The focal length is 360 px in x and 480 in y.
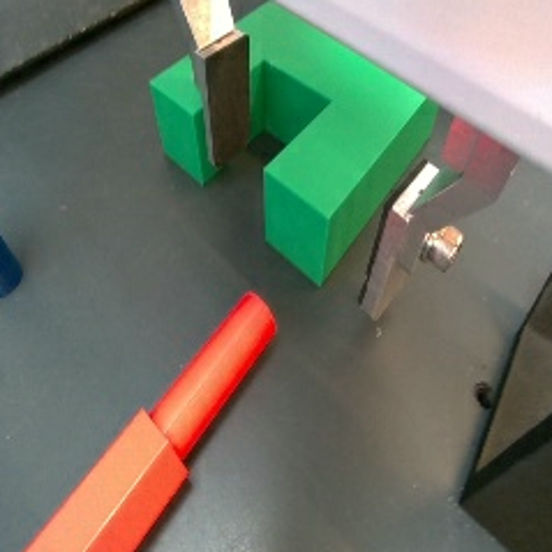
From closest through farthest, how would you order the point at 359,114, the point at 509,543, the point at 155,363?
1. the point at 509,543
2. the point at 155,363
3. the point at 359,114

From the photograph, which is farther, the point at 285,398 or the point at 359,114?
the point at 359,114

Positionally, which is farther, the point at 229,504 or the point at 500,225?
the point at 500,225

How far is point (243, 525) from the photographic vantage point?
107 mm

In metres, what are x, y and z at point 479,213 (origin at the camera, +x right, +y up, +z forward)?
(0.095, 0.022, 0.169)

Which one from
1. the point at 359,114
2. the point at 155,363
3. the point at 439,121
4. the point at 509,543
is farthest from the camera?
the point at 439,121

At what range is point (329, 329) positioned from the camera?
5.48 inches

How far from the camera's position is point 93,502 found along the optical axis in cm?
9.1

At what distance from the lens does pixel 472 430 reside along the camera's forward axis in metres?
0.122

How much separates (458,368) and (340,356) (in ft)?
0.142

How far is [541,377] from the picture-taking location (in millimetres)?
124

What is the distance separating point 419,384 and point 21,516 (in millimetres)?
133

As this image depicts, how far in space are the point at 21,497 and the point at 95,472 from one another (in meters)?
0.037

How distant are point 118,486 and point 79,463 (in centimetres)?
3.2

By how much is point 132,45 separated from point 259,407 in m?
0.205

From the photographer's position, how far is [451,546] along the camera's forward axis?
105 mm

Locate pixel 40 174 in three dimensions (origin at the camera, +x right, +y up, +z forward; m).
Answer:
(-0.117, 0.038, 0.178)

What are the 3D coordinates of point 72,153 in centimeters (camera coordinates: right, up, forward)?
(-10.5, 4.8, 18.6)

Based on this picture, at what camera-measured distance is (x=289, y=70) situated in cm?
16.8

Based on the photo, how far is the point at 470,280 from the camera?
0.494 ft

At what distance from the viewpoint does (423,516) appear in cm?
10.9

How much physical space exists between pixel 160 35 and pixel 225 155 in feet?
0.403
